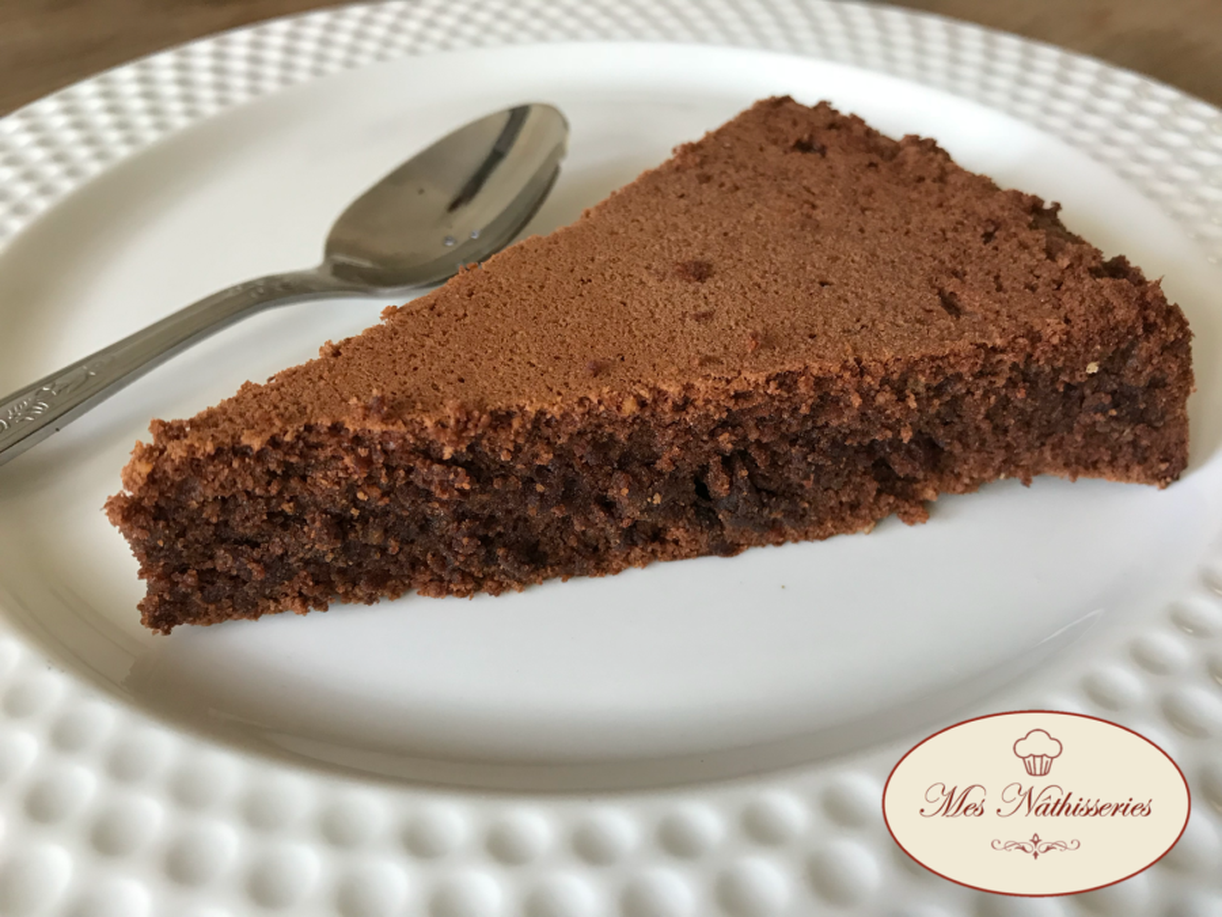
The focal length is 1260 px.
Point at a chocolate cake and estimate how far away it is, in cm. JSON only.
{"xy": [678, 383], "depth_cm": 12.9}
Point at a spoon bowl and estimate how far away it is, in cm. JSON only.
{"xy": [450, 203], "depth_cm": 17.1}
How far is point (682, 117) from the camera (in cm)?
19.0
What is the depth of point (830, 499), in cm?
14.1
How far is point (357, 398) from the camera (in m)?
0.129
